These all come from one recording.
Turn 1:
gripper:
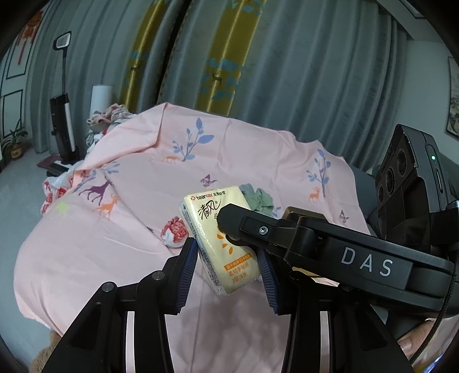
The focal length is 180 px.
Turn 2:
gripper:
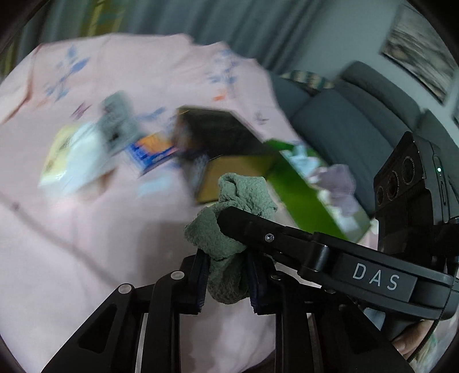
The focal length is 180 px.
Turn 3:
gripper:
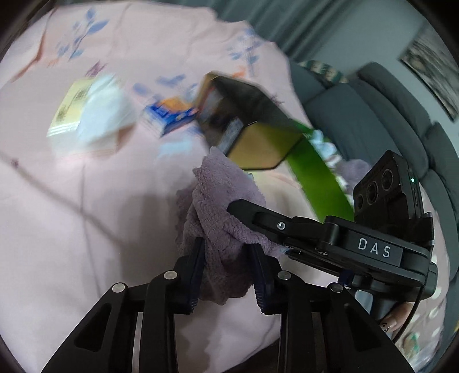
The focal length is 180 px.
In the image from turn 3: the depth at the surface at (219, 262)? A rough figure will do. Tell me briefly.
Roughly 11 centimeters from the viewpoint.
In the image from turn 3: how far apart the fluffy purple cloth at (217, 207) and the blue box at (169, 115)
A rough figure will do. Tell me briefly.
roughly 18 centimeters
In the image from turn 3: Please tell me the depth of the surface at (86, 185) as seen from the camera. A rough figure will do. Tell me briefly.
Looks like 15 centimeters.
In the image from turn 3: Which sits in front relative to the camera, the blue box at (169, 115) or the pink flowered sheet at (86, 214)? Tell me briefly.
the pink flowered sheet
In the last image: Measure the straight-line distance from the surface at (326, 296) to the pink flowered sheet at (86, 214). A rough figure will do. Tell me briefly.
Around 20 centimeters.
